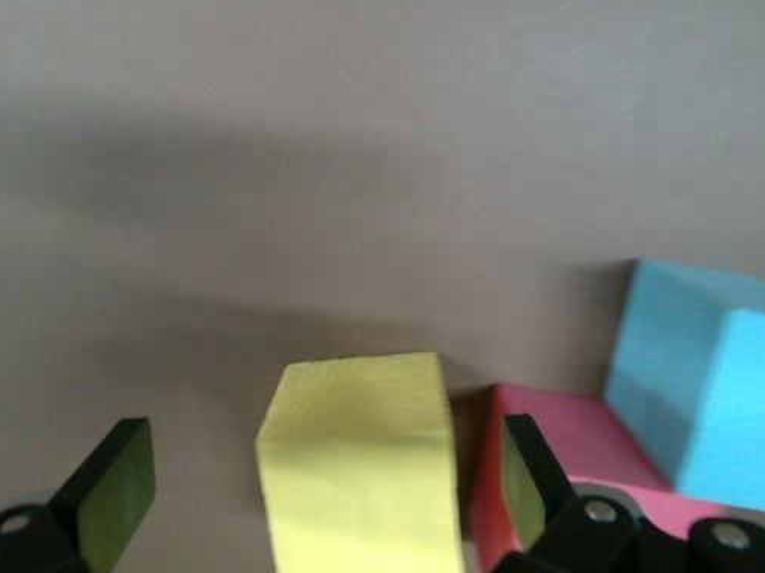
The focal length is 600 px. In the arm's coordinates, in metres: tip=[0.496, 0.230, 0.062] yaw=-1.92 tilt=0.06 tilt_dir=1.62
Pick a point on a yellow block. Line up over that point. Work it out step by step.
Yellow block: pixel (361, 466)
Spot straight below the gripper: (346, 336)
Gap right in the image ≈ 0.009 m
Gap up in the image ≈ -0.013 m
Image right, in the arm's axes = (cos(yaw), sin(yaw)) = (cos(-1.92), sin(-1.92)) = (-0.342, -0.940)
Image up, in the arm's axes = (-sin(yaw), cos(yaw)) = (0.940, -0.342)
Move = gap right × image right + gap up × image up = 0.009 × (-0.342, -0.940) + (-0.013) × (0.940, -0.342) = (-0.015, -0.004) m
New position = tip + move = (0.496, 0.230) + (-0.015, -0.004) = (0.481, 0.226) m
Distance to move = √((-0.015)² + (-0.004)²) = 0.016 m
Lined up before the move (within 0.02 m)? 0.016 < 0.02, so yes
